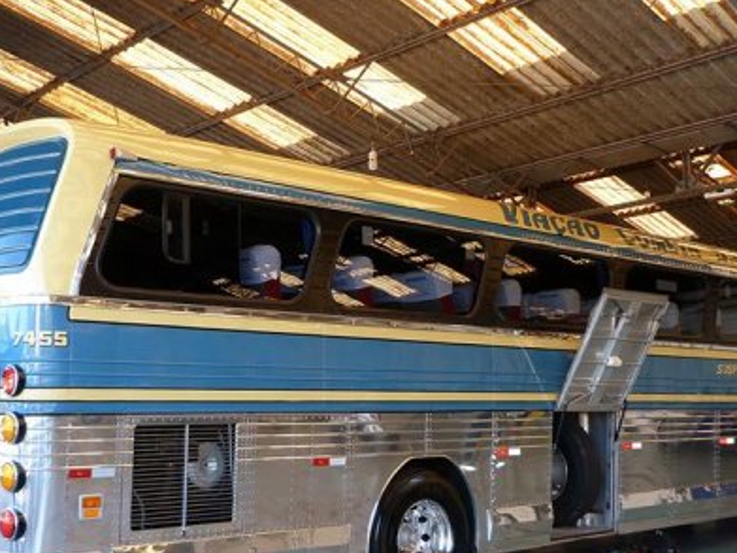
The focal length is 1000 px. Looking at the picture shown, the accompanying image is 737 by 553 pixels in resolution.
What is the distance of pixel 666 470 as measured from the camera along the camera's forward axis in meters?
9.46

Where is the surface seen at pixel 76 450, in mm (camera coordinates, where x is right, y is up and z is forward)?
(-1604, -952, 5457)

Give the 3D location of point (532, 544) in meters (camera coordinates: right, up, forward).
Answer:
(1.31, -2.14, 7.99)

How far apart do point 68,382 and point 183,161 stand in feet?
4.98

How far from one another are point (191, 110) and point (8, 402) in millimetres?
12450

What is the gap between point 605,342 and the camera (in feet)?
27.9

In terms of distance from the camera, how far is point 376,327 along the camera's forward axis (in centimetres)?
706

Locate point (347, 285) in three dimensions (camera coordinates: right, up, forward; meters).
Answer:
(-0.14, -0.07, 6.96)

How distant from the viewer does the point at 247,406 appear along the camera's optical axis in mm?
6215

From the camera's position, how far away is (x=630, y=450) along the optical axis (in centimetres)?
905

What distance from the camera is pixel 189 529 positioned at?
5879 millimetres

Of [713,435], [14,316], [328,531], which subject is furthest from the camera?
[713,435]

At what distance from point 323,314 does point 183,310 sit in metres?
1.11

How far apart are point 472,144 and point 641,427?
8598 mm

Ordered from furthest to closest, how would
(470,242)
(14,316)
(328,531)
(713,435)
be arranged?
(713,435) → (470,242) → (328,531) → (14,316)

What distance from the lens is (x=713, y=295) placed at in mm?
10337

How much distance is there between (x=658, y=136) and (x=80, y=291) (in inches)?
463

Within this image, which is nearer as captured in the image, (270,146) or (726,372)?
(726,372)

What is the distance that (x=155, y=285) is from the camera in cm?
592

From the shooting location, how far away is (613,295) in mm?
8247

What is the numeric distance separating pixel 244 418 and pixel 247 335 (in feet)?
1.70

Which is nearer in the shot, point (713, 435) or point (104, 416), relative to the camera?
point (104, 416)

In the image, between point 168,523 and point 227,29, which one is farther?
point 227,29
